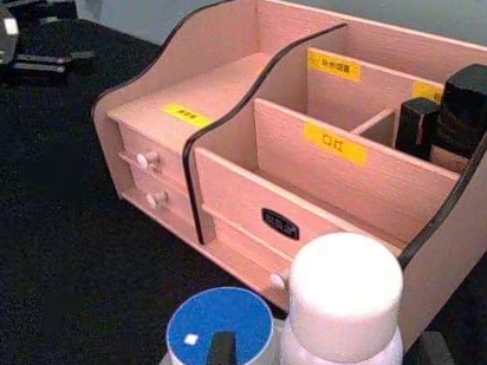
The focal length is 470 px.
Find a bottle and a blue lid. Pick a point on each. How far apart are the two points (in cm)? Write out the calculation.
Bottle: at (341, 359), depth ≈ 14.5 cm
Blue lid: at (228, 308), depth ≈ 24.5 cm
Gap across the image ≈ 5.2 cm
Depth gap = 24.5 - 14.5 = 10.0 cm
Distance = sqrt(gap across the image^2 + depth gap^2) = sqrt(5.2^2 + 10.0^2) = 11.3 cm
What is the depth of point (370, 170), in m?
0.288
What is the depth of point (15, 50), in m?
0.366
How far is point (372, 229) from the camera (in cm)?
30.7
